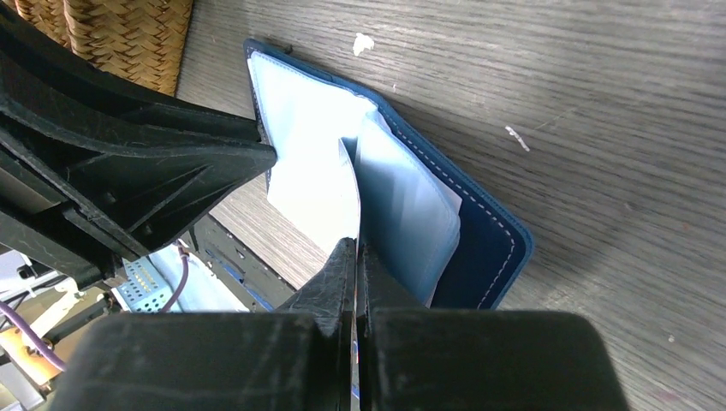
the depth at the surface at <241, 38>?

It's 18.7 centimeters away.

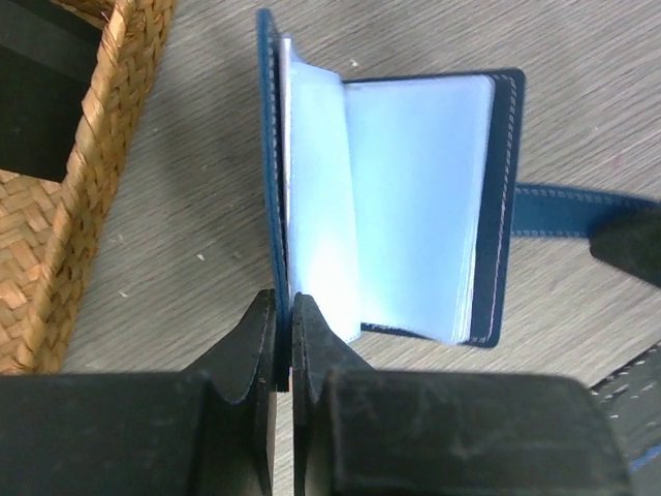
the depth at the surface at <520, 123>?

It's 15.7 centimeters away.

